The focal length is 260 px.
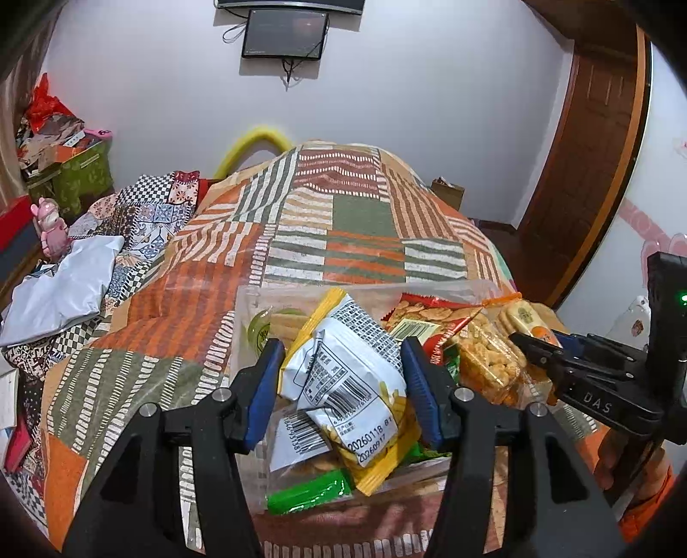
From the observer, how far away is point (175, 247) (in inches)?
14.99

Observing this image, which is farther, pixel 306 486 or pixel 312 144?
pixel 312 144

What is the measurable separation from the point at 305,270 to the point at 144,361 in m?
0.226

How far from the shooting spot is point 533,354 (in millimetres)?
142

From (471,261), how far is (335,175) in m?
0.310

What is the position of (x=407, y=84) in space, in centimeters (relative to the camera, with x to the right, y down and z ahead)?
(35.8, -108.6, 117.0)

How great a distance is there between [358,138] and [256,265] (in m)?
1.311

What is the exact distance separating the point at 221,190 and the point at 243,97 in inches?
32.71

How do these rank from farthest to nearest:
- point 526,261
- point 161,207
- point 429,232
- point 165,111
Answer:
point 526,261, point 165,111, point 161,207, point 429,232

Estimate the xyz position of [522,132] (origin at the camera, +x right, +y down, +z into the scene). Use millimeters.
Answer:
(1354, -1100, 1440)

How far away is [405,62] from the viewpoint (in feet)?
3.524

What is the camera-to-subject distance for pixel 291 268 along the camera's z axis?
33.9 cm

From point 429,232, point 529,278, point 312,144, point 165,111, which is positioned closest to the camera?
point 429,232

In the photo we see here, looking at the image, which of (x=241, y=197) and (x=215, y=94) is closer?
(x=241, y=197)

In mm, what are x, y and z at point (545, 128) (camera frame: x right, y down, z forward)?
(1639, -1212, 1420)

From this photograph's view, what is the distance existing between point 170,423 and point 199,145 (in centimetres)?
154.3

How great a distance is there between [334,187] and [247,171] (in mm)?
366

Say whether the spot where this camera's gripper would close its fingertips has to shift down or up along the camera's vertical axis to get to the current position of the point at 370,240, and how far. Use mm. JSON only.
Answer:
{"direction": "up", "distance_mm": 91}

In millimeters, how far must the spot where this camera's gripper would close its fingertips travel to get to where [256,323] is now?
80

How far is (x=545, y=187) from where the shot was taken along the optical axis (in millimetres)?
1609

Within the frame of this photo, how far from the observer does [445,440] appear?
6.0 cm

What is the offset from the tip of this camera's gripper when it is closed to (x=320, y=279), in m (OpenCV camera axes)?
(-0.030, -0.032, 0.208)

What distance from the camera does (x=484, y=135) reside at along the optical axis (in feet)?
4.734

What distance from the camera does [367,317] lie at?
0.122m

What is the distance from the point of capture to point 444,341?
0.120m

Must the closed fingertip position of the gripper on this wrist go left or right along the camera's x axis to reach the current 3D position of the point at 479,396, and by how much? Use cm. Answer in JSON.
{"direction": "right", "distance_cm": 4.4}
